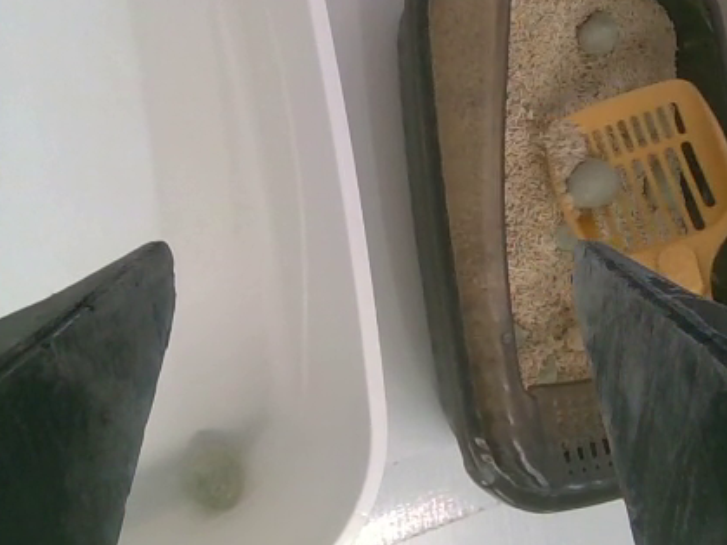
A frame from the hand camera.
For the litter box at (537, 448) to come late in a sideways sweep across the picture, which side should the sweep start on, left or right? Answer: left
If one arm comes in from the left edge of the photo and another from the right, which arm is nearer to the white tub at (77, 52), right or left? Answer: left
